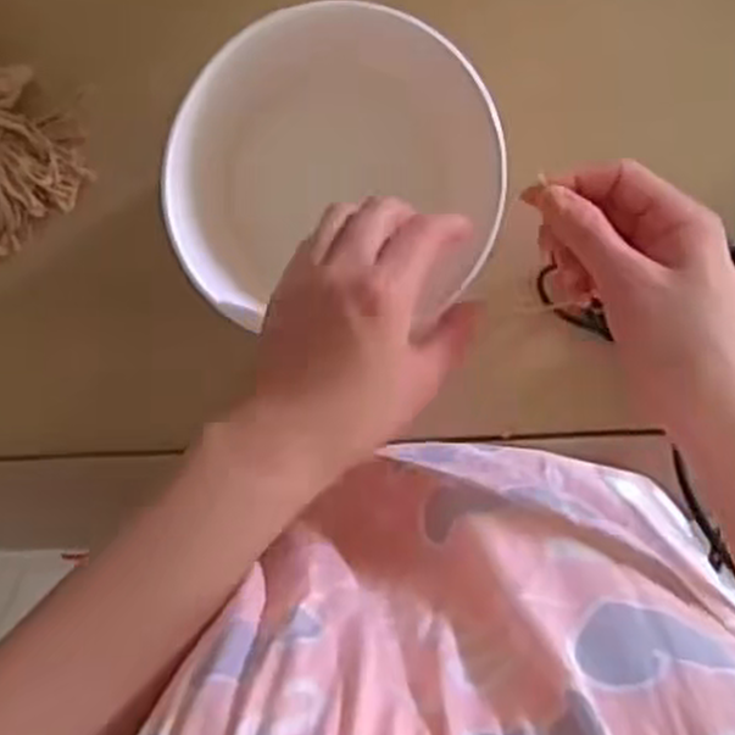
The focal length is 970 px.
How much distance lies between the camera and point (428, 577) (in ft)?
1.355

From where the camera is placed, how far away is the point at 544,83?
0.589 m

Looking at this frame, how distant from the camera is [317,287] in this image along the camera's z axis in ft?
1.337

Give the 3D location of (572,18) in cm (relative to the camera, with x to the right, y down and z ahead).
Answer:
(12.6, -21.5, 57.2)

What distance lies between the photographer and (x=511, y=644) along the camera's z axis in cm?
35.8

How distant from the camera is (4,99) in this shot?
0.557 meters

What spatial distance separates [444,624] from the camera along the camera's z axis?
378mm

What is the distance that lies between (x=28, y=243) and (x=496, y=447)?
12.14 inches

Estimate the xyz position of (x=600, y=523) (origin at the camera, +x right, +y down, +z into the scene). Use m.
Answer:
(0.102, 0.064, 0.455)

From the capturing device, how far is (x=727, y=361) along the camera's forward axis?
381mm

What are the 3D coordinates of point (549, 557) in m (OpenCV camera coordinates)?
(0.067, 0.066, 0.386)

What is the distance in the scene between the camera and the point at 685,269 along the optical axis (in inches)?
15.25

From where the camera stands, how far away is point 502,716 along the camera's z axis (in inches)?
12.96
